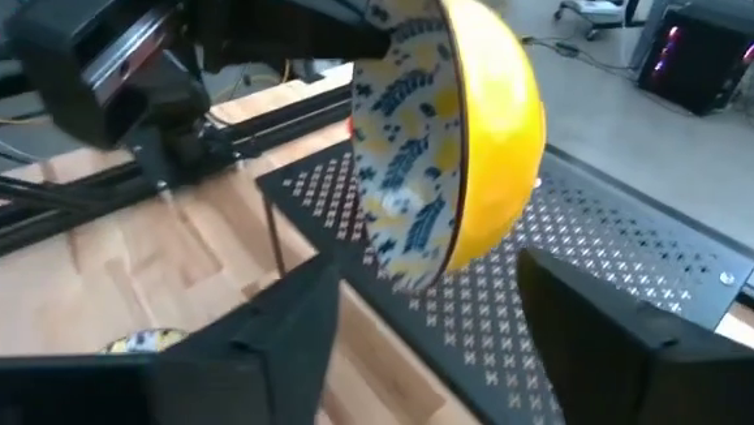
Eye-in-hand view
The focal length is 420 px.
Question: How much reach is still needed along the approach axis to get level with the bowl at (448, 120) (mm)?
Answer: Still 104 mm.

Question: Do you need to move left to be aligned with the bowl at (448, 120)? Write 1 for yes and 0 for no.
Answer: 0

